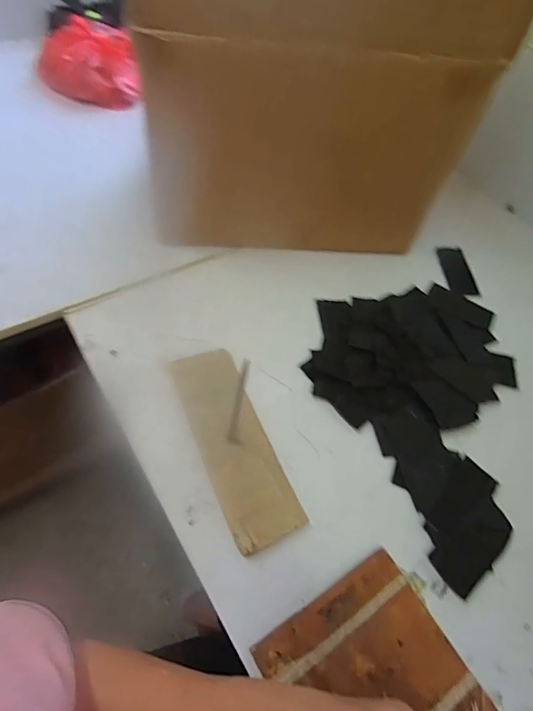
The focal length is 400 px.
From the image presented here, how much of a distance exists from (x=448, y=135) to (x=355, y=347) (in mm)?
312

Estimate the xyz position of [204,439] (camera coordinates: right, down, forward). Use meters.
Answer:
(-0.076, 0.103, 0.486)

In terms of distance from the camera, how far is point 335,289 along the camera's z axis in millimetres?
662

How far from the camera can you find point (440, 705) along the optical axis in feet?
1.264

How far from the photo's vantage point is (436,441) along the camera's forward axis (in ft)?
1.759

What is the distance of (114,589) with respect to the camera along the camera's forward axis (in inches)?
42.27

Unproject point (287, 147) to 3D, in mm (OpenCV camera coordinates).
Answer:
(31, -309, 606)

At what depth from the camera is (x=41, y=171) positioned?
42.84 inches

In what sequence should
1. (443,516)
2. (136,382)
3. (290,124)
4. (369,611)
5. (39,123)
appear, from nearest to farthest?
(369,611) → (443,516) → (136,382) → (290,124) → (39,123)

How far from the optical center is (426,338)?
619mm

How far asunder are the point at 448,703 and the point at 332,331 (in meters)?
0.448

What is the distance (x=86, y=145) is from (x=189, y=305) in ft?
2.803

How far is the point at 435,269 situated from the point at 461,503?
405 mm

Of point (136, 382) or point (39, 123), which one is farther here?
point (39, 123)

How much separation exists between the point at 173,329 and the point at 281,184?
0.928ft

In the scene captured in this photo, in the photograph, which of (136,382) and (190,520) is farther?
(136,382)

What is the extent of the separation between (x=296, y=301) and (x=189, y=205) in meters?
0.223

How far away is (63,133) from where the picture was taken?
3.712 feet

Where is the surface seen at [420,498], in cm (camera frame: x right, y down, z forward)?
(19.0, 17.6, 49.6)

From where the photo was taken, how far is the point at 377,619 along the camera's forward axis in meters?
0.419

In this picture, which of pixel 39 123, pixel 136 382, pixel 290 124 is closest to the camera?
pixel 136 382

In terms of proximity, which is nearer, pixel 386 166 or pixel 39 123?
pixel 386 166

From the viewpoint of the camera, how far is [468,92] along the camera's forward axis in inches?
20.45
